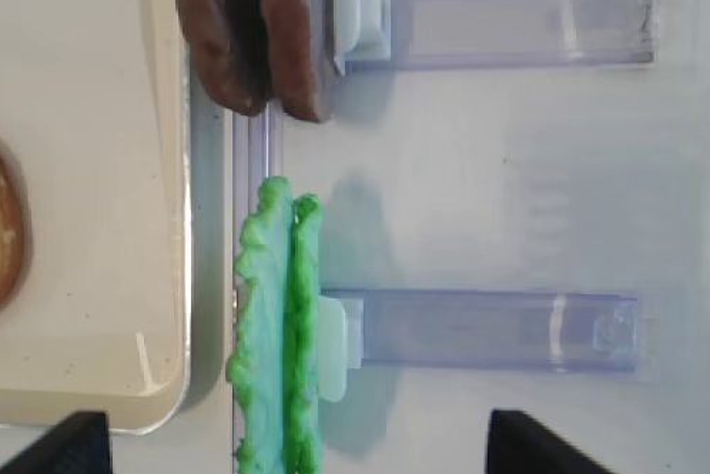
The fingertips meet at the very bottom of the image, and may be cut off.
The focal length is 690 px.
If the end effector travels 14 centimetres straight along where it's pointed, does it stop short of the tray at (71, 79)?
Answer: yes
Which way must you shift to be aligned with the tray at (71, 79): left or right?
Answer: left
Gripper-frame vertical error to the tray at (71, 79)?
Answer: 5.0 centimetres up
